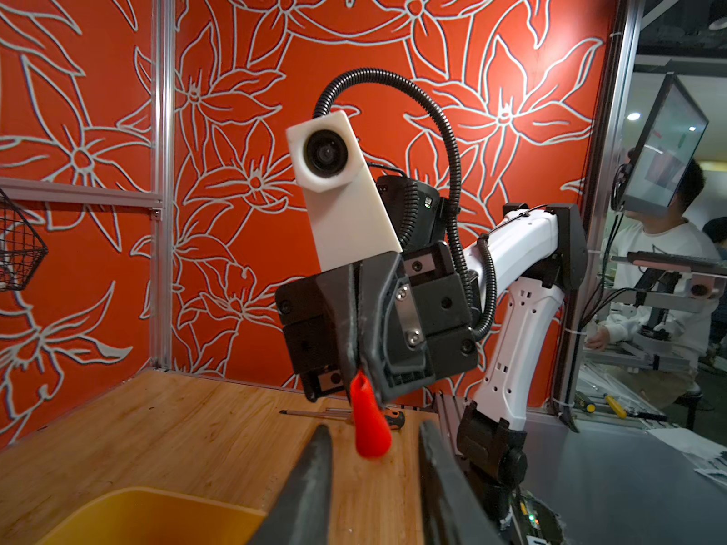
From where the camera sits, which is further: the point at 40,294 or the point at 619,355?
the point at 619,355

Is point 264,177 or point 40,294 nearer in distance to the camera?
point 40,294

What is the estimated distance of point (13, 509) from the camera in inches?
16.43

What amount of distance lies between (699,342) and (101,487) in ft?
5.68

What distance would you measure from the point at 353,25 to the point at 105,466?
916mm

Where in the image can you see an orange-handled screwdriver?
(337, 414)

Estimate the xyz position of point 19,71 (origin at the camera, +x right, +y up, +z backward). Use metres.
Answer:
(-0.544, 0.298, -0.492)

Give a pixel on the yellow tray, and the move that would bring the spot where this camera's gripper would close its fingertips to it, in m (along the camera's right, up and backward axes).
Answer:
(142, 512), offset (-0.265, -0.219, -0.281)

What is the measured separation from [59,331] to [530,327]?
834mm

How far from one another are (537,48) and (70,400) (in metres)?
1.20

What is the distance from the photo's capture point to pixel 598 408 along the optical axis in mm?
759

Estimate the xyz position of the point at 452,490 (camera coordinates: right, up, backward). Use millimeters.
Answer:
(20, -45, -68)

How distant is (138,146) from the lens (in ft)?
2.35

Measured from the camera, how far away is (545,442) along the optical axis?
2.043ft

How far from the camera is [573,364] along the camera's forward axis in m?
0.69

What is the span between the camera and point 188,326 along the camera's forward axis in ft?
2.77

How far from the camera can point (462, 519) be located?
61mm

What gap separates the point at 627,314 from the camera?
3.563 feet

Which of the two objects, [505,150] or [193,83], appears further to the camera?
[193,83]
